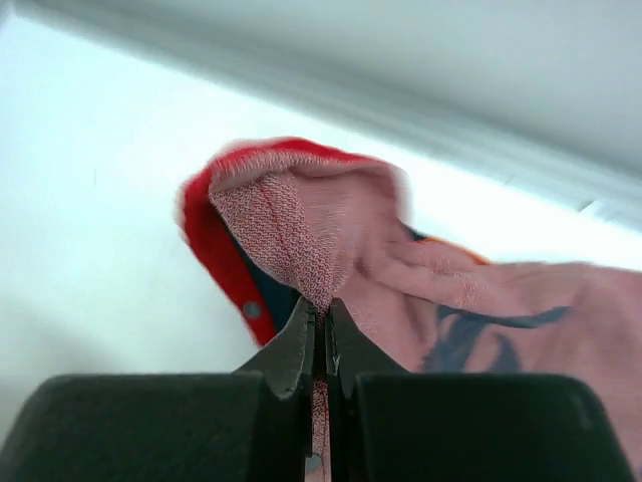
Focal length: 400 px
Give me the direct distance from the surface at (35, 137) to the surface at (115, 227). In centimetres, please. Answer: 15.4 centimeters.
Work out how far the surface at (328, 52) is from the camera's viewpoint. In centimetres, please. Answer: 40.5 centimeters.
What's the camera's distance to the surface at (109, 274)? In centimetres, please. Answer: 38.3 centimeters.
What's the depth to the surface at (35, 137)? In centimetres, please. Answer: 43.4 centimeters.
